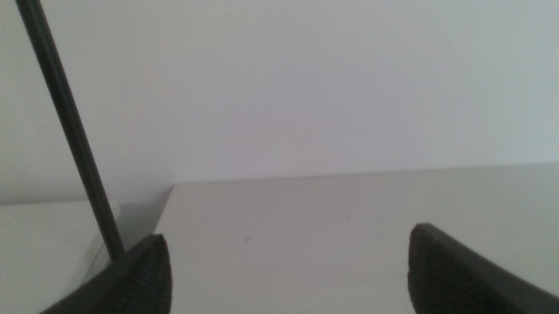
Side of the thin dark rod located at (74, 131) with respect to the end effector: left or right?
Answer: Left.
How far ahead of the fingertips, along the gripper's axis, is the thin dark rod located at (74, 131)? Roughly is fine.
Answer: ~30 centimeters.
